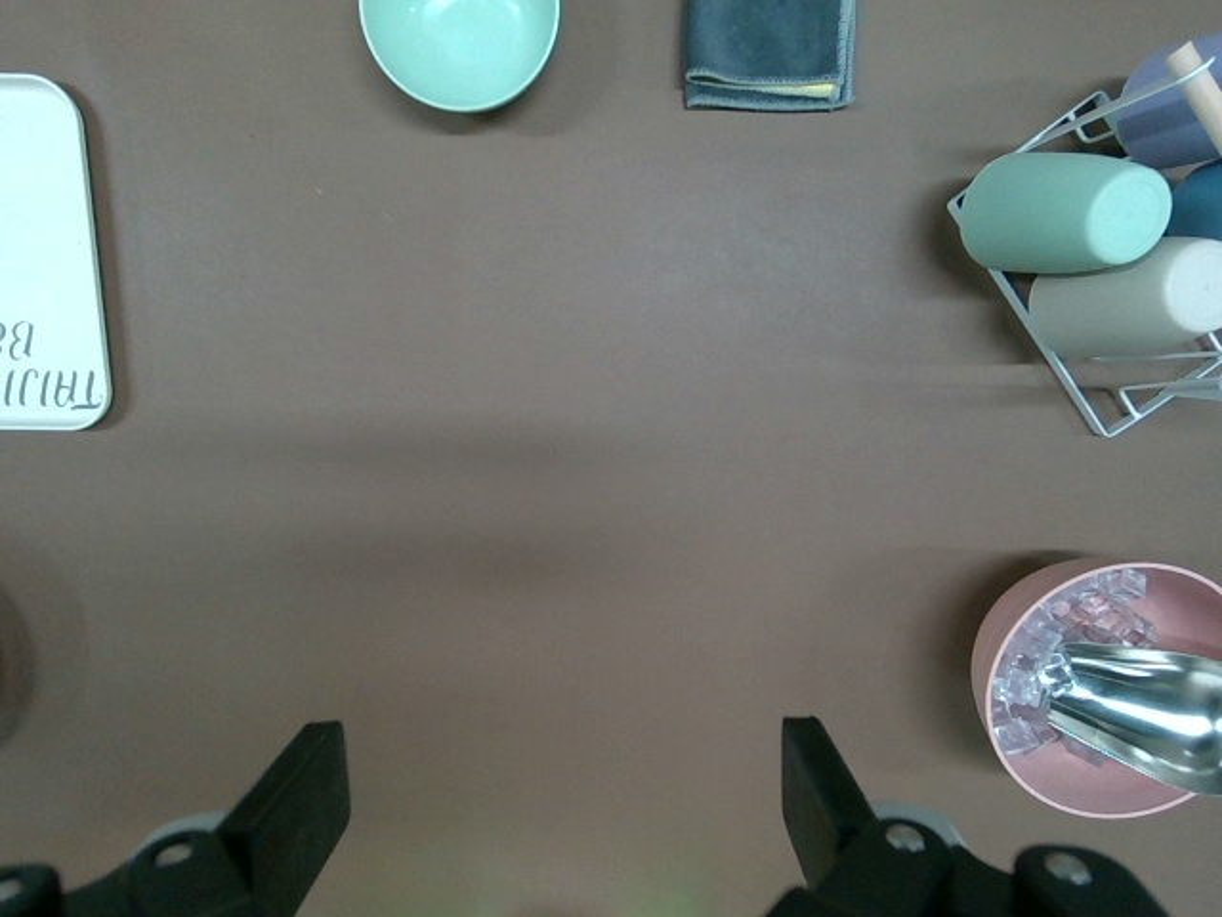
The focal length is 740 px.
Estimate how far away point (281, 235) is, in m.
0.571
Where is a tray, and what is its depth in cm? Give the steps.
Pixel: (52, 325)
Edge pixels: (55, 86), (55, 428)
Span in pixels = 428 − 86 = 342 px
True span ≈ 26.2 cm
Depth = focal length × true span ÷ span in pixels = 740 × 26.2 ÷ 342 = 56.7 cm
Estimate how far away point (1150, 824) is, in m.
0.639
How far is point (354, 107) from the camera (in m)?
0.556
